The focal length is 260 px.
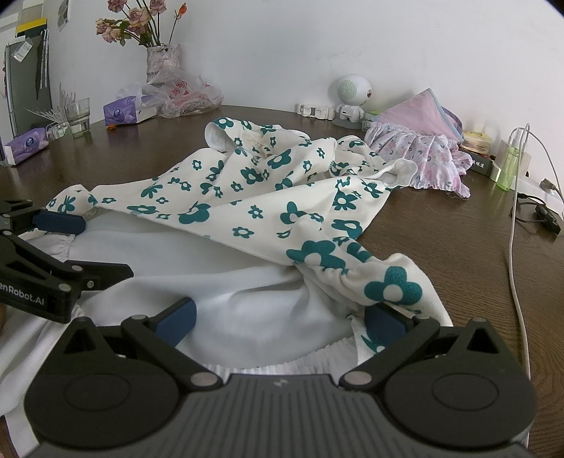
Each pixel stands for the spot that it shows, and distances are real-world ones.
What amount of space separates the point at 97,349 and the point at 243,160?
10.07 inches

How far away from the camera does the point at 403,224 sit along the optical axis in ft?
0.749

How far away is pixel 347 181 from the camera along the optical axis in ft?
0.775

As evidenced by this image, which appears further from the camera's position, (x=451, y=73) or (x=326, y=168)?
(x=451, y=73)

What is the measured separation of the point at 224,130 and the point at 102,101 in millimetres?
1069

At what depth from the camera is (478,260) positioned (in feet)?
0.630

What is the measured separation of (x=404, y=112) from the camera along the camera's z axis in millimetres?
410

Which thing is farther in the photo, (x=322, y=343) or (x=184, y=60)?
(x=184, y=60)

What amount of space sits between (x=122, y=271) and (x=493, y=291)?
27.2cm

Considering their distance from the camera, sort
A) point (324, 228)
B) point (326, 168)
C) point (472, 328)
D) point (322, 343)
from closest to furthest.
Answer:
point (472, 328) → point (322, 343) → point (324, 228) → point (326, 168)

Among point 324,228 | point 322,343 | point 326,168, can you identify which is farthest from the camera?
point 326,168

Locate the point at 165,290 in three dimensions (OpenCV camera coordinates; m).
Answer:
(-0.061, 0.025, 0.115)

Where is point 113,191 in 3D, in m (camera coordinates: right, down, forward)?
(-0.176, -0.048, 0.211)

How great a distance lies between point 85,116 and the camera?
0.484 m

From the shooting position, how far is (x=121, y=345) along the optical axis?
0.067 metres

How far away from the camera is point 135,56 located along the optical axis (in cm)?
66.9

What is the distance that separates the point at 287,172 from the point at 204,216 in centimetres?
10.4

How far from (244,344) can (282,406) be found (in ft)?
0.258

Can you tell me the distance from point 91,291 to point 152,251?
5.1cm

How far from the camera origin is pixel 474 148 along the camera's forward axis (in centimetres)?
41.2

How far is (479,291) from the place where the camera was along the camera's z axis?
0.163m

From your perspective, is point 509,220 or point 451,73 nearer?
point 509,220

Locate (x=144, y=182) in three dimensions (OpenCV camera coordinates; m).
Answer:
(-0.158, -0.062, 0.244)
